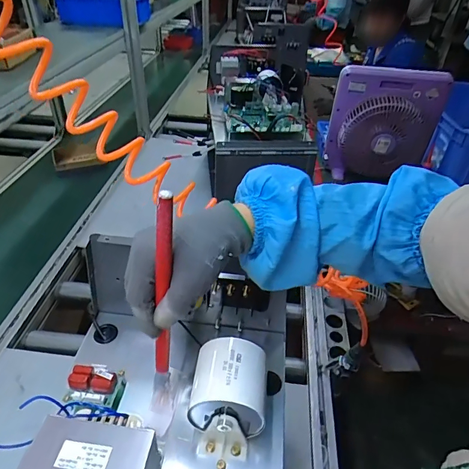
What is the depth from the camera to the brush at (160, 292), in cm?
35.2
